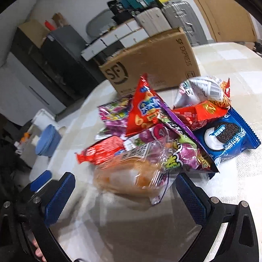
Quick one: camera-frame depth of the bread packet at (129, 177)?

11.1 centimeters

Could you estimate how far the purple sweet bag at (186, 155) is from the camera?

10.9 centimeters

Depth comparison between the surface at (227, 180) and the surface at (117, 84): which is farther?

the surface at (117, 84)

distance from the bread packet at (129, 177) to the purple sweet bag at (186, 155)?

5.8 centimeters

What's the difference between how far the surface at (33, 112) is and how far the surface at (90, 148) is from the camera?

250.0 centimeters

